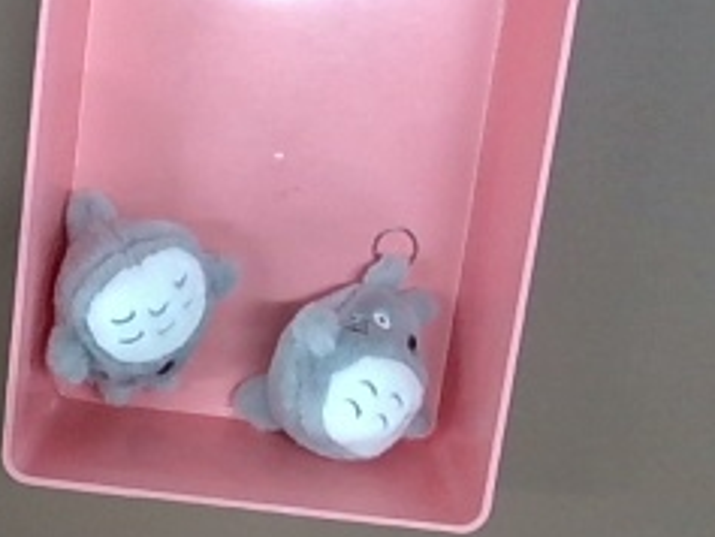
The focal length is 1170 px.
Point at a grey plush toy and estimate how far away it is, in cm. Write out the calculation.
Location: (134, 297)
Endpoints: (92, 380), (161, 222)
Apparent size = sqrt((161 - 92)**2 + (380 - 222)**2) = 172 px
Real size ~ 9.0 cm
Depth = focal length * real size / apparent size = 1170 * 9.0 / 172 = 61.2 cm
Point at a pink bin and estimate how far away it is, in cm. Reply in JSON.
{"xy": [303, 31], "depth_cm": 62.6}
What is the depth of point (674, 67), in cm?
62.4
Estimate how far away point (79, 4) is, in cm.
60.6
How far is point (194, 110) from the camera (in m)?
0.637
